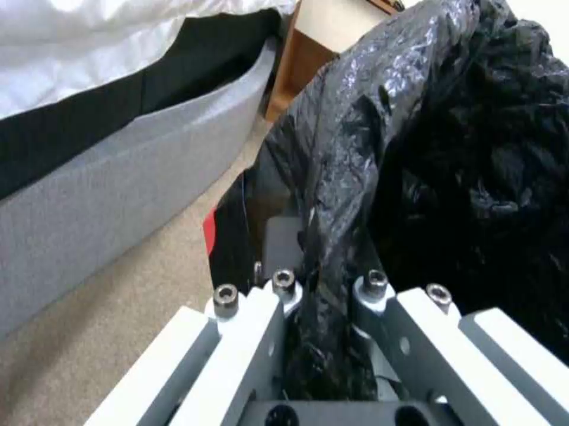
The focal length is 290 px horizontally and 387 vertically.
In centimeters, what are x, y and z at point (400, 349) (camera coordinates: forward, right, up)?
(8.4, 3.3, -3.0)

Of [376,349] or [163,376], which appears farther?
[376,349]

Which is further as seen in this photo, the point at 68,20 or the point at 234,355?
the point at 68,20

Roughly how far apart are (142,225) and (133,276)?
0.07m

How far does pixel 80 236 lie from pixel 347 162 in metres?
0.42

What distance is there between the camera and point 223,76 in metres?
0.67

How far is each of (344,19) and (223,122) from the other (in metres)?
0.56

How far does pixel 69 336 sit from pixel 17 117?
0.26 metres

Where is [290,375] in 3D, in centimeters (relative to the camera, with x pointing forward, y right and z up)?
(9.6, 0.1, -4.1)

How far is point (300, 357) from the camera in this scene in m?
0.09

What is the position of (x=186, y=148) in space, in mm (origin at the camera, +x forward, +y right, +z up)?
(547, -187, 89)

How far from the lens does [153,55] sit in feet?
1.02

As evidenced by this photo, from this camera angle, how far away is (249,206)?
14.6 cm

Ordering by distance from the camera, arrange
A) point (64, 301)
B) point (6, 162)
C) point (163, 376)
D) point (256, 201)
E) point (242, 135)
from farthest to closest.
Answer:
point (242, 135) > point (64, 301) > point (6, 162) > point (256, 201) > point (163, 376)

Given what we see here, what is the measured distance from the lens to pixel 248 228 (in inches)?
5.67

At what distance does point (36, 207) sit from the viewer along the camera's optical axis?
31.7cm

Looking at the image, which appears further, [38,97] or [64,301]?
[64,301]

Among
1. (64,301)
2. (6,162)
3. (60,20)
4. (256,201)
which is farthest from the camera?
(64,301)

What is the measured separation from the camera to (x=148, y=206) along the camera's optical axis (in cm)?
51.1

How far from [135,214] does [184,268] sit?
11.6cm

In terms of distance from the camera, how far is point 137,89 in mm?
402

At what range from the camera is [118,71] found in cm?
27.5

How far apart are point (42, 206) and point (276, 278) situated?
35.3cm
